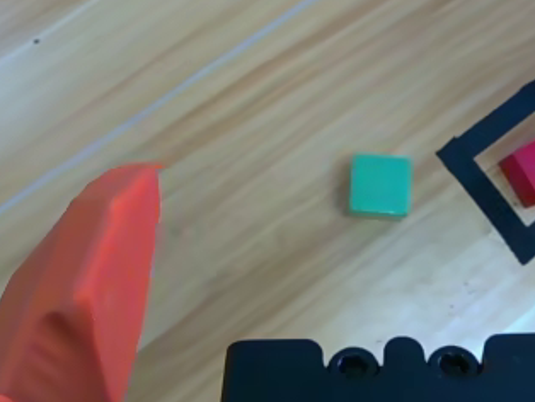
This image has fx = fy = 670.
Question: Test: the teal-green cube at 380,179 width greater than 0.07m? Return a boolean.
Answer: False

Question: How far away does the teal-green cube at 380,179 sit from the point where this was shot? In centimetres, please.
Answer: 45.4cm.

